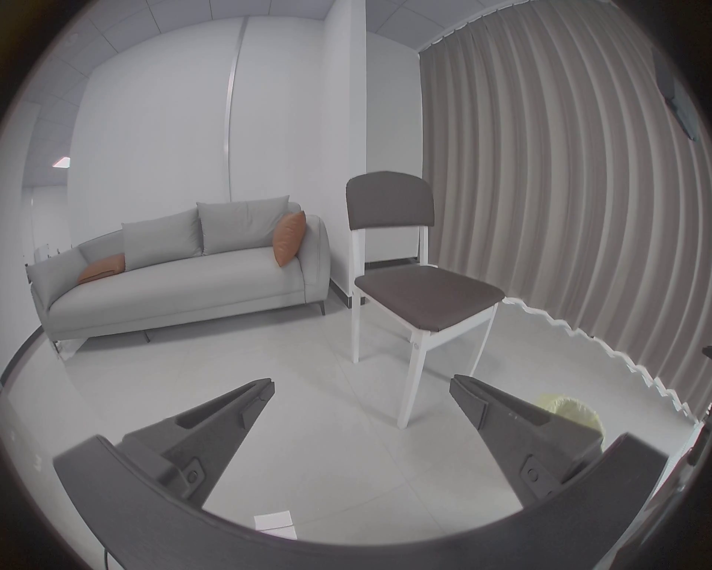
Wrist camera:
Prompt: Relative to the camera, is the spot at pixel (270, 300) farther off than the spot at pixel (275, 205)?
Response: No

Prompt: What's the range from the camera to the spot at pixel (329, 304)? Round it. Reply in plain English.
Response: The range from the camera to the spot at pixel (329, 304) is 5 feet.

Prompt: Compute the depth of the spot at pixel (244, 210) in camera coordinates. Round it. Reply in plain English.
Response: Seen from the camera, the spot at pixel (244, 210) lies at a depth of 4 feet.

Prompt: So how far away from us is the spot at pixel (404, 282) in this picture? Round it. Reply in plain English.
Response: Seen from the camera, the spot at pixel (404, 282) lies at a depth of 2 feet.

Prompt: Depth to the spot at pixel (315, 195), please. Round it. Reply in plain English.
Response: Relative to the camera, the spot at pixel (315, 195) sits at a depth of 5 feet.

